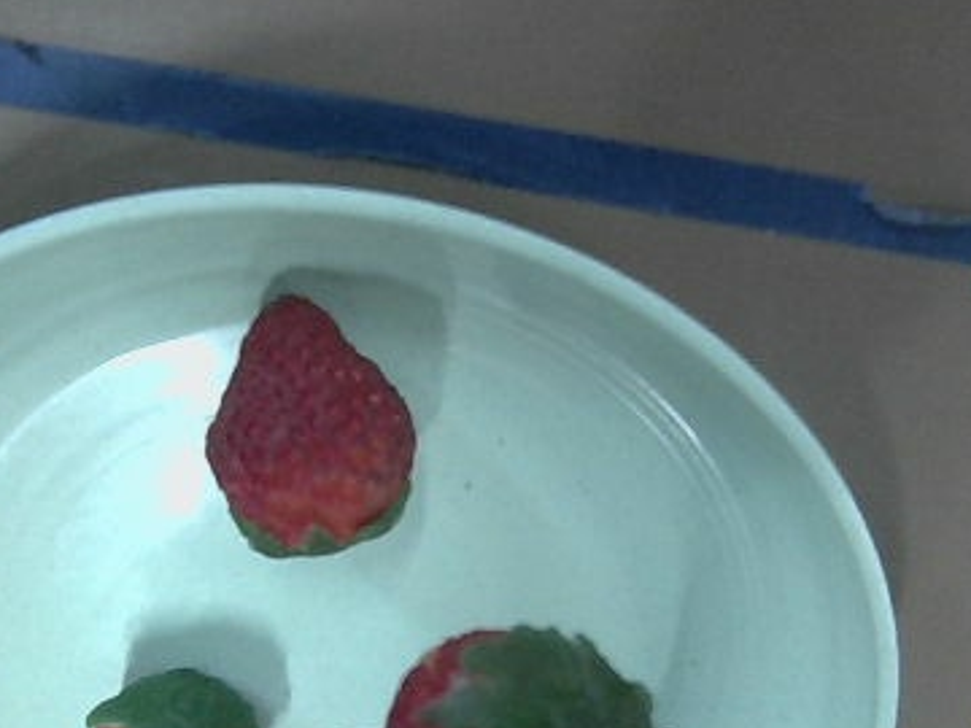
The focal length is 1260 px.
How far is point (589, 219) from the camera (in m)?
0.191
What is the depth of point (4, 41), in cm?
18.0
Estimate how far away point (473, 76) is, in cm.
18.1
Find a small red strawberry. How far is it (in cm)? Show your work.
Location: (311, 435)
Edge pixels: (238, 363), (379, 533)
Size in the image = √((379 − 238)² + (533 − 363)²) = 221 px
Real size ≈ 3.3 cm
Distance = focal length × real size / size in the image = 1260 × 3.3 / 221 = 18.8 cm
